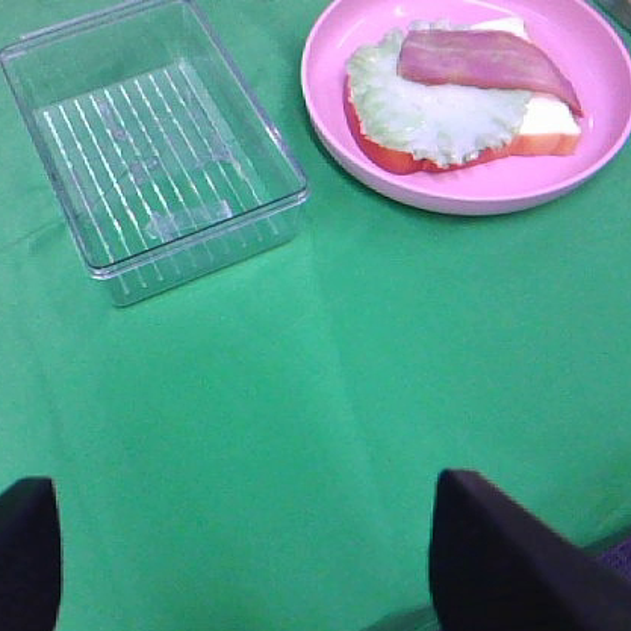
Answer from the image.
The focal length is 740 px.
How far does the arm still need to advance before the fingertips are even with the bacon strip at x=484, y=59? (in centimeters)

40.7 centimetres

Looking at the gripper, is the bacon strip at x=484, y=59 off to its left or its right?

right

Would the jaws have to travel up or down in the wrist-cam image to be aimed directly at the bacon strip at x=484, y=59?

up

